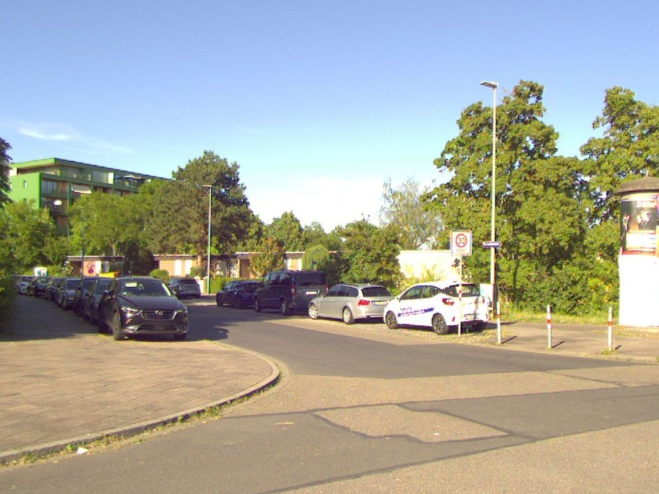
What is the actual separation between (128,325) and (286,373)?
638cm

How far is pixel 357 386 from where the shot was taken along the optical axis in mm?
8909

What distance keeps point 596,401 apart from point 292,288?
20.6 metres

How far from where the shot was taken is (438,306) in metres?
19.3

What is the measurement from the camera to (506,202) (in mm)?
27197

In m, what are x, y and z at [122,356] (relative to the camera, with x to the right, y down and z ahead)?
(-3.50, 1.78, 10.84)

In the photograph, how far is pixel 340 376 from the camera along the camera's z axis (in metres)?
9.81

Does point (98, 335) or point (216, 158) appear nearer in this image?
point (98, 335)

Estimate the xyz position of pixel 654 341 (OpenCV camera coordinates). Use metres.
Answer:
(7.50, 2.12, 15.61)

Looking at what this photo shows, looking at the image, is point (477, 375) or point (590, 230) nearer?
point (477, 375)

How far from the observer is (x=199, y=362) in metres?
10.5

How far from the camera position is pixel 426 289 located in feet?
65.1

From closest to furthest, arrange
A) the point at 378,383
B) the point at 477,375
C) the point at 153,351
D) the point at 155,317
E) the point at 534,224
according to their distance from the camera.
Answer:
the point at 378,383
the point at 477,375
the point at 153,351
the point at 155,317
the point at 534,224

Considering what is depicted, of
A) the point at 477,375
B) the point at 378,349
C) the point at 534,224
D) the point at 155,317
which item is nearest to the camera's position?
the point at 477,375

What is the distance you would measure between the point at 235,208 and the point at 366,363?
4981 cm

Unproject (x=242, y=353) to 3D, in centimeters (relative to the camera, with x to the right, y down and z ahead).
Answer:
(-166, 194, 1230)

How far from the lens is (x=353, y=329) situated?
60.9 ft

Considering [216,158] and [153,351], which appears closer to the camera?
[153,351]

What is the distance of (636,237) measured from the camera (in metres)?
18.7

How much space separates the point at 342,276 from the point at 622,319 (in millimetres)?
16890

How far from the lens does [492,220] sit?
2695 centimetres

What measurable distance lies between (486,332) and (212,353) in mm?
8678

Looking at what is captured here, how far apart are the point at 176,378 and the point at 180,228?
50.5 m
